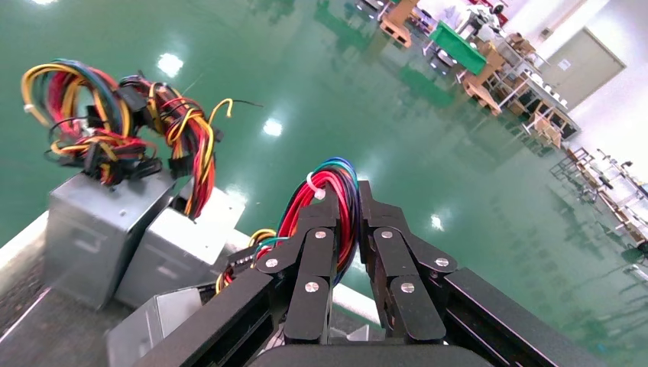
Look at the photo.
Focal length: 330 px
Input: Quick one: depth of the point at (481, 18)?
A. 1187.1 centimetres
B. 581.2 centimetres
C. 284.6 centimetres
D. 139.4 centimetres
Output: C
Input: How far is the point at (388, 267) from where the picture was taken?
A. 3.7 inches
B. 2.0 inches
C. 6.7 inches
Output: A
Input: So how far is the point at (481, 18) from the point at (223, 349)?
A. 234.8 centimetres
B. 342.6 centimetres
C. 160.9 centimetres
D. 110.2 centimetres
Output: B
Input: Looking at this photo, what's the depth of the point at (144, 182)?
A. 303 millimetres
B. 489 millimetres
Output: A
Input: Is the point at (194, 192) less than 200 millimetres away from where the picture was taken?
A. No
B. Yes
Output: A
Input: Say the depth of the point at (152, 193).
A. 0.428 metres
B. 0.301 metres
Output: B
